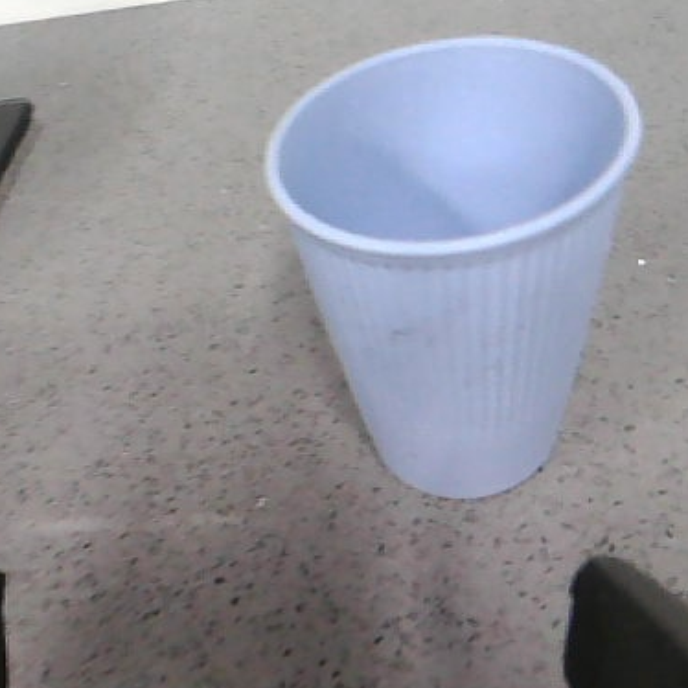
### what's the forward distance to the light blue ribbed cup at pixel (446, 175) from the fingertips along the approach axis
15.2 centimetres

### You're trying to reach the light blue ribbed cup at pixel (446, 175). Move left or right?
right

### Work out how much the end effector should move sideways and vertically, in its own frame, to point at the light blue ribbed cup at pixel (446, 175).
right 4.4 centimetres and up 3.9 centimetres

